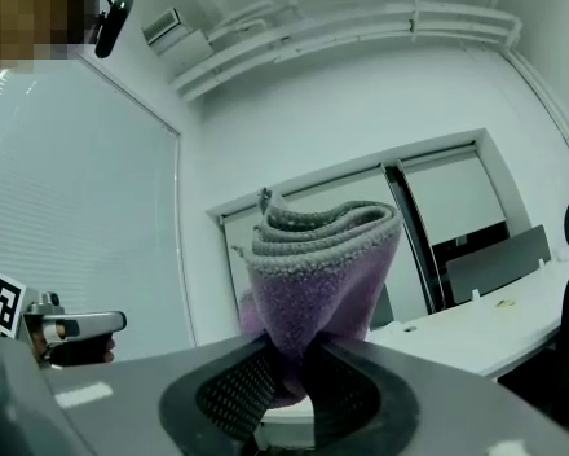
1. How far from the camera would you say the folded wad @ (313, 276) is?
3.0 inches.
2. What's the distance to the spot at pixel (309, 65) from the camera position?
61.0 inches.
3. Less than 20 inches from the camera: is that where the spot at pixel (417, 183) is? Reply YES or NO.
NO.
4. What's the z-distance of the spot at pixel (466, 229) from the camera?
41.2 inches.
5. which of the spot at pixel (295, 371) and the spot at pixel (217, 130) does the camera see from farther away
The spot at pixel (217, 130).
